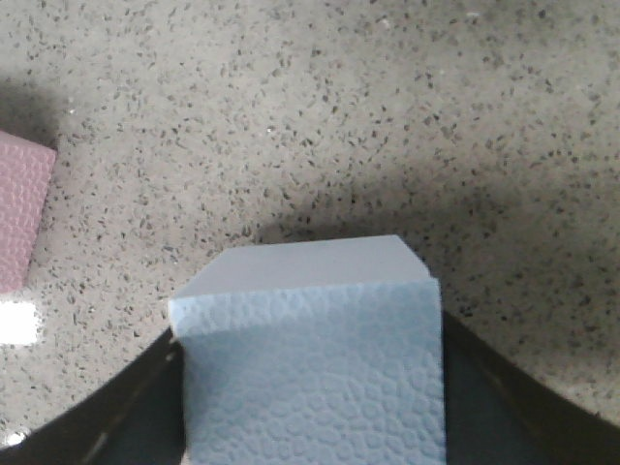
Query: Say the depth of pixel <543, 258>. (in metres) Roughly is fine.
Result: Looks like 0.16 m.
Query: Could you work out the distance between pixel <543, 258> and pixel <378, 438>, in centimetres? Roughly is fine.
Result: Around 9 cm.
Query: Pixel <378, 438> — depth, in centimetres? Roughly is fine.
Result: I'd say 11 cm.
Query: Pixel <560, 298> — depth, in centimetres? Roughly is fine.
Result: Its depth is about 16 cm.
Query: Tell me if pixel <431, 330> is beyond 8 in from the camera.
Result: No
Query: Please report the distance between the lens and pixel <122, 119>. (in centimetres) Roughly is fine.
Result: Maybe 19 cm.
